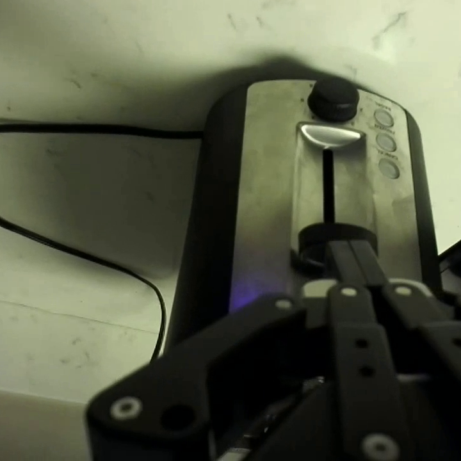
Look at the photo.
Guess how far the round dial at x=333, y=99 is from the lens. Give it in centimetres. ~26.8 centimetres.
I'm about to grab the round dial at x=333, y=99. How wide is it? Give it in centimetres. ~2.8 centimetres.
